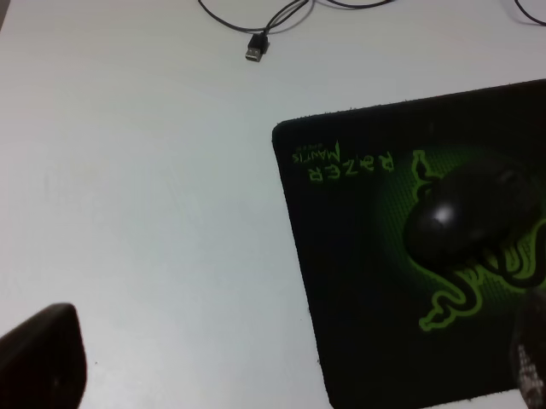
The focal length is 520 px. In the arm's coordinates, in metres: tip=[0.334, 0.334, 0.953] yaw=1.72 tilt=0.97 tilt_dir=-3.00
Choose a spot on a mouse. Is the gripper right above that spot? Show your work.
Mouse: at (465, 214)
Where the gripper would land: below the picture
Offset right in the picture ≈ 0.128 m
Offset up in the picture ≈ 0.145 m
Picture right, in the arm's axes = (cos(yaw), sin(yaw)) = (cos(1.72), sin(1.72)) = (-0.149, 0.989)
Picture up, in the arm's axes = (-sin(yaw), cos(yaw)) = (-0.989, -0.149)
Move = offset right × picture right + offset up × picture up = 0.128 × (-0.149, 0.989) + 0.145 × (-0.989, -0.149) = (-0.162, 0.105) m
Goal = tip + move = (0.334, 0.334) + (-0.162, 0.105) = (0.172, 0.439) m
Length of the move = √((-0.162)² + 0.105²) = 0.193 m
Lined up (within 0.02 m)? 0.193 ≥ 0.02, so no
